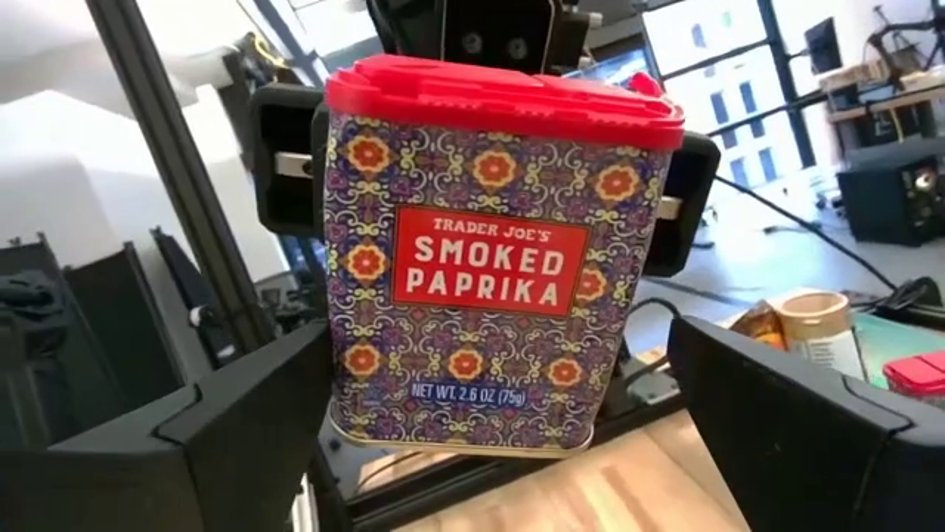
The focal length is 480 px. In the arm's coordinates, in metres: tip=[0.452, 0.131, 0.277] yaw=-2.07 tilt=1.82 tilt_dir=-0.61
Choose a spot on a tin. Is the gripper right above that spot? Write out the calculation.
Tin: at (495, 251)
Where the gripper would land: (540, 403)
Gap right in the picture ~ 0.004 m
Gap up in the picture ~ -0.020 m, ignoring height (the point only appears above the landing spot because of the viewpoint)
Picture right, in the arm's axes = (cos(yaw), sin(yaw)) = (cos(-2.07), sin(-2.07)) = (-0.479, -0.878)
Picture up, in the arm's axes = (-sin(yaw), cos(yaw)) = (0.878, -0.479)
Move = gap right * picture right + gap up * picture up = 0.004 * (-0.479, -0.878) + (-0.020) * (0.878, -0.479) = (-0.019, 0.006) m
Goal = tip + move = (0.452, 0.131) + (-0.019, 0.006) = (0.433, 0.137) m
Distance to move = sqrt((-0.019)**2 + 0.006**2) = 0.01992 m
Lined up (within 0.02 m)? 0.01992 < 0.02, so yes
